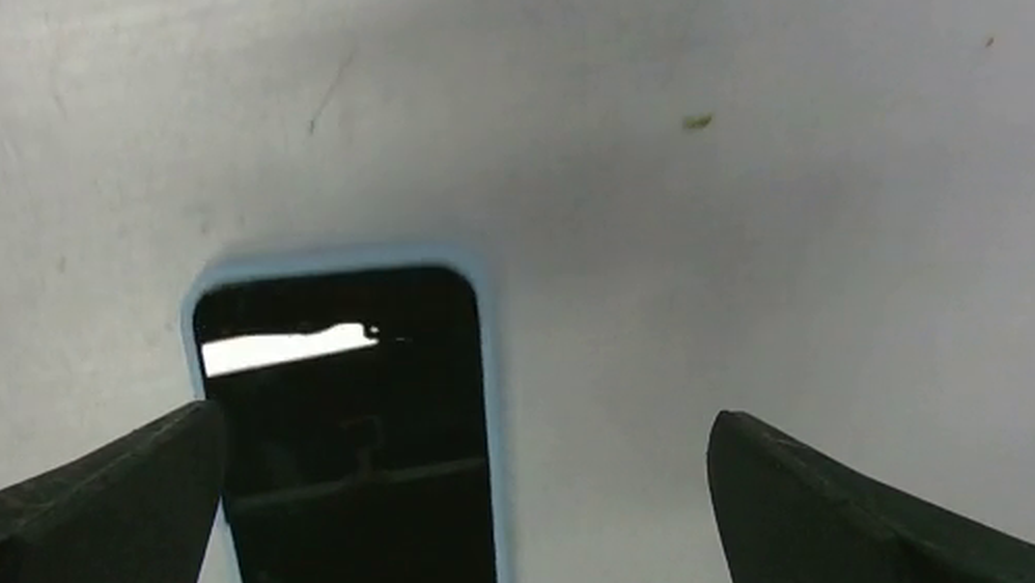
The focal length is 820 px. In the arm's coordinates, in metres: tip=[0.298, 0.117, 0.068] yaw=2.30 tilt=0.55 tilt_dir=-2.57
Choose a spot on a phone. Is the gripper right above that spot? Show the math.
Phone: at (353, 536)
Spot straight below the gripper: (448, 328)
Offset right in the picture ≈ -0.026 m
Offset up in the picture ≈ -0.060 m
Picture right, in the arm's axes = (cos(yaw), sin(yaw)) = (cos(2.30), sin(2.30)) = (-0.666, 0.746)
Picture up, in the arm's axes = (-sin(yaw), cos(yaw)) = (-0.746, -0.666)
Move = offset right × picture right + offset up × picture up = -0.026 × (-0.666, 0.746) + (-0.060) × (-0.746, -0.666) = (0.062, 0.021) m
New position = tip + move = (0.298, 0.117) + (0.062, 0.021) = (0.360, 0.138) m
Length of the move = √(0.062² + 0.021²) = 0.065 m
Lined up (within 0.02 m)? 0.065 ≥ 0.02, so no
